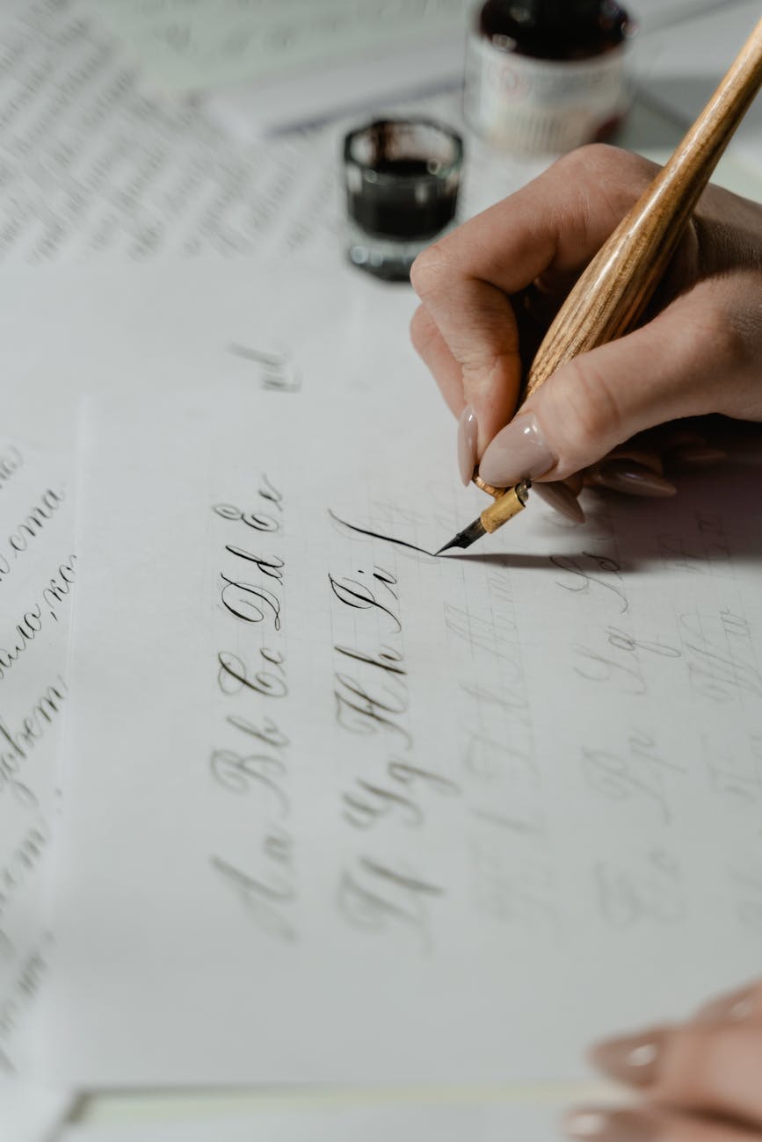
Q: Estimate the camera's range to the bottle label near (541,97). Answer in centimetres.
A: It's about 47.3cm away.
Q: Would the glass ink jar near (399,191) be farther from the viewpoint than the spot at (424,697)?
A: Yes.
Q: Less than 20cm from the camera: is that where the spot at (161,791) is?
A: No.
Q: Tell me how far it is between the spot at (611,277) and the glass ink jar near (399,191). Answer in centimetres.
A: It's about 10.9cm.
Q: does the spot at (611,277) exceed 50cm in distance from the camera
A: No.
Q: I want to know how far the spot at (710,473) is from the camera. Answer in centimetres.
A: That's 39.4cm.
